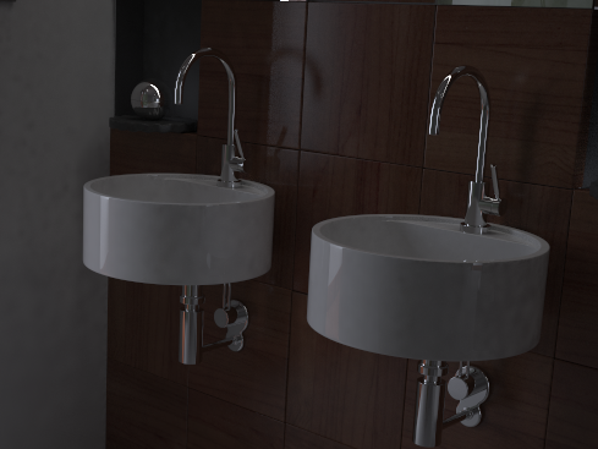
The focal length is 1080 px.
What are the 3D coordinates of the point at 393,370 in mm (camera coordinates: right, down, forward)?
(197, 307, 2301)

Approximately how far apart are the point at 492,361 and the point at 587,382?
0.63 feet

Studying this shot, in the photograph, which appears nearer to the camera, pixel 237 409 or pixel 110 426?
pixel 237 409

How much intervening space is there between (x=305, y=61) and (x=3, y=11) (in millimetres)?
718

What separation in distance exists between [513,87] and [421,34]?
0.22 meters

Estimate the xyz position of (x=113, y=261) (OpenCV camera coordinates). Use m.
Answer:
(-0.38, 0.08, 2.20)

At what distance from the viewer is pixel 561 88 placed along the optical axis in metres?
2.00

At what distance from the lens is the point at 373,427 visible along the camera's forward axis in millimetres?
2350

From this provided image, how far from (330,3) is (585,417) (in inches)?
38.3

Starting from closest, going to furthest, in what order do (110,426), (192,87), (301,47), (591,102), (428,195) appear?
(591,102)
(428,195)
(301,47)
(192,87)
(110,426)

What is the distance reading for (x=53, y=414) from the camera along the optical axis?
2780mm

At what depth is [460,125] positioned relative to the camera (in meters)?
2.13

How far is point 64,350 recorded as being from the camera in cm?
278

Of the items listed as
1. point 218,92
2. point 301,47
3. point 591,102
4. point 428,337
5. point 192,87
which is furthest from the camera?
point 192,87

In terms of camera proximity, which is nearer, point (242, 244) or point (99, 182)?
point (242, 244)

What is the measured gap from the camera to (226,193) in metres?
2.43

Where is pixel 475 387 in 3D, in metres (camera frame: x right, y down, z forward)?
(0.34, 0.32, 2.14)

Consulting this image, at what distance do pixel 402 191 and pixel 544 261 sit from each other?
0.43 m

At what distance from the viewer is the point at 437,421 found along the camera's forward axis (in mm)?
2043

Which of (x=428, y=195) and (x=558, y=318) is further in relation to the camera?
(x=428, y=195)

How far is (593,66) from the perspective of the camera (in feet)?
6.52

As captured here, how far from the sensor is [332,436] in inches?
95.6

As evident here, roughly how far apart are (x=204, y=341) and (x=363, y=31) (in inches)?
34.2
